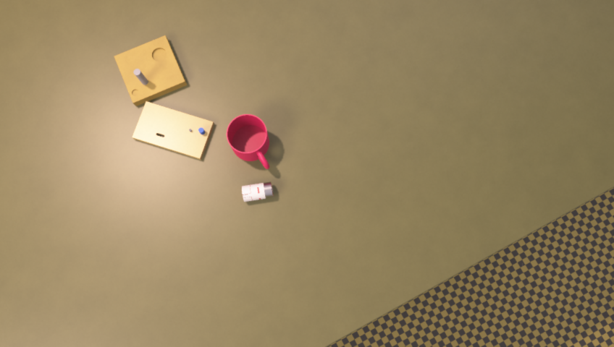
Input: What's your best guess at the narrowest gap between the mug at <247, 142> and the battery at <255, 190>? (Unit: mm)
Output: 27
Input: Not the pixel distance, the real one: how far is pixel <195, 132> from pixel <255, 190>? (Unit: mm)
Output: 183
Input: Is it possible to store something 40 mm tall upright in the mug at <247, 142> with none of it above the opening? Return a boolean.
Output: true
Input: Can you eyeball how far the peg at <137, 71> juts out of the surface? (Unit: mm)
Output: 58
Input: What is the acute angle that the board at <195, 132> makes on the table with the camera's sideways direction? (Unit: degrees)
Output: 18
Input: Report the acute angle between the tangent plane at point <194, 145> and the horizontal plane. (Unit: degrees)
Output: 0
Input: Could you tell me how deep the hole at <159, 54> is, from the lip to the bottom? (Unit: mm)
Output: 6
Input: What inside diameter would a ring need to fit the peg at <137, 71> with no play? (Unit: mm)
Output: 14
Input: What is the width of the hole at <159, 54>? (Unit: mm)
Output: 32
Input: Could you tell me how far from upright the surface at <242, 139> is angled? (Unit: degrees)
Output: 90
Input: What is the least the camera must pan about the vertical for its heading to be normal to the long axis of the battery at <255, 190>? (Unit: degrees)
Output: 9
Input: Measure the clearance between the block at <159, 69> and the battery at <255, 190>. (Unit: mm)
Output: 261
